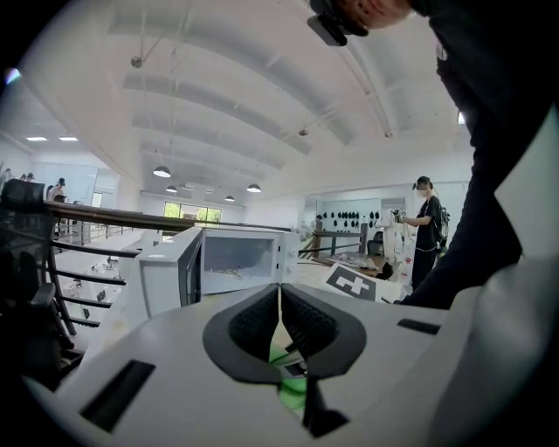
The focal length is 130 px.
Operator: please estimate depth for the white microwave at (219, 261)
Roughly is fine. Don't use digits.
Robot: sixty centimetres
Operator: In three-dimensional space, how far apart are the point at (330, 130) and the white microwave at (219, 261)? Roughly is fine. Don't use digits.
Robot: three hundred forty-eight centimetres
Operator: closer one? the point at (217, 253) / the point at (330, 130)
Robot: the point at (217, 253)
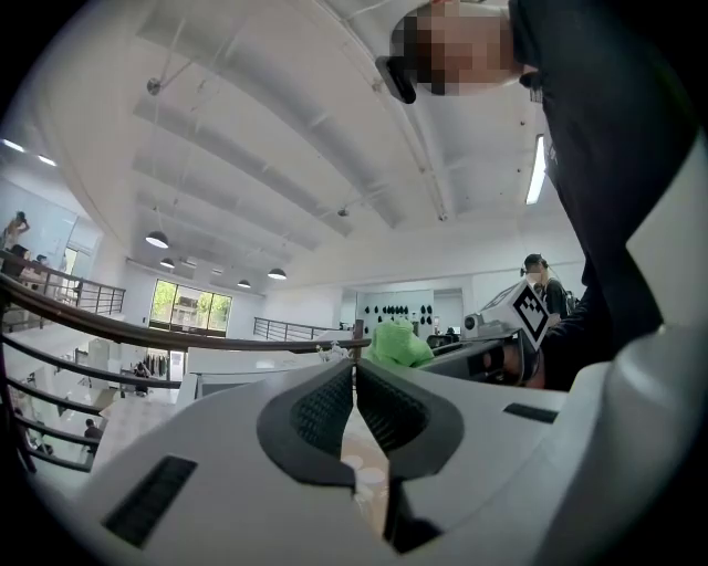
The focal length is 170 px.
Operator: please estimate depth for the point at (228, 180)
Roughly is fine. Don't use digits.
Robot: two hundred fifty-eight centimetres
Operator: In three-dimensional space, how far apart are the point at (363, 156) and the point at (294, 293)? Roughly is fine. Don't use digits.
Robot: four hundred forty-five centimetres
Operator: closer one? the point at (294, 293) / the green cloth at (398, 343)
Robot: the green cloth at (398, 343)
